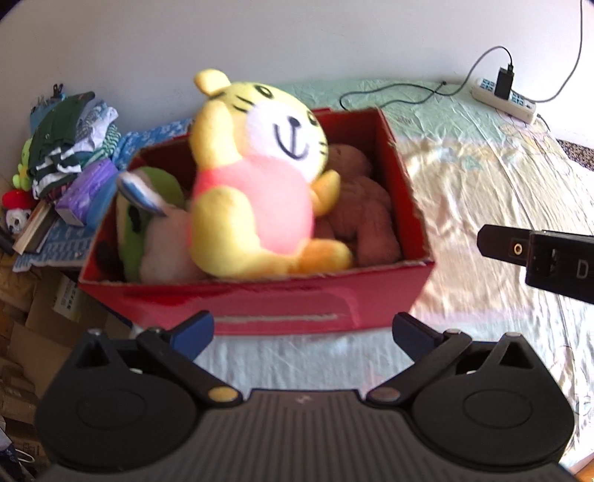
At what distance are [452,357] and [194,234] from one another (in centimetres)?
13.8

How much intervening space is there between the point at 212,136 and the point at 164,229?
0.083 metres

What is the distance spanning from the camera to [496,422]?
0.041 metres

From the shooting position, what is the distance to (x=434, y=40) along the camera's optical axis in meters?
0.415

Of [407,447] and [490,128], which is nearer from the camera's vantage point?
[407,447]

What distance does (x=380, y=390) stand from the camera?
0.202 ft

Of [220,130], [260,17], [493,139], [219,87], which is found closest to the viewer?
[220,130]

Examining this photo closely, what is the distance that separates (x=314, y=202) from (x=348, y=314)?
0.306ft

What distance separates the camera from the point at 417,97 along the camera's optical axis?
477 mm

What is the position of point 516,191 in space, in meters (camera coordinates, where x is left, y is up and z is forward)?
(-0.316, 0.083, 0.319)

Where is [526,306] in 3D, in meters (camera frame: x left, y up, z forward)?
(-0.251, -0.067, 0.233)

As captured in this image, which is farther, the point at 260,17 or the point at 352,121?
the point at 260,17

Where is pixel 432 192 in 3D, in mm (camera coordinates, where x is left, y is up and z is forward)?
(-169, 73, 337)

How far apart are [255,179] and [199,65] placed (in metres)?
0.607

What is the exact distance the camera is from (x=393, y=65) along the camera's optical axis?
49.4 centimetres

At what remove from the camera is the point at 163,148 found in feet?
0.916

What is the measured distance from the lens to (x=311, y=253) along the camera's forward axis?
0.608ft

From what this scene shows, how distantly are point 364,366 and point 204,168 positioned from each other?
0.214m

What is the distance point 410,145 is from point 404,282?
30.8 centimetres

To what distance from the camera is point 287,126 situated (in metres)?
0.187

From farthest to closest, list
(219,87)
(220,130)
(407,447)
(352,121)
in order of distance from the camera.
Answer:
(352,121), (219,87), (220,130), (407,447)

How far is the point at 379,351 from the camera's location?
0.242 meters

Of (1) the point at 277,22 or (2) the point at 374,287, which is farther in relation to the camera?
(1) the point at 277,22
